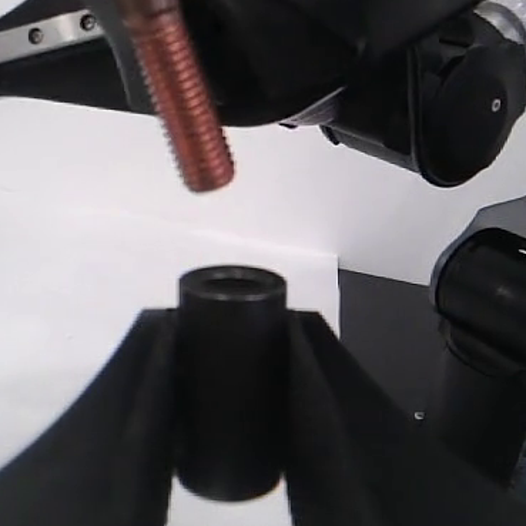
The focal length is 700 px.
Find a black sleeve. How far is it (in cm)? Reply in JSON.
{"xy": [230, 382], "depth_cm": 10.4}
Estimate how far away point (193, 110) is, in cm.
10.6
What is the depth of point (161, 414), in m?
0.095
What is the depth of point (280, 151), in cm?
73.9
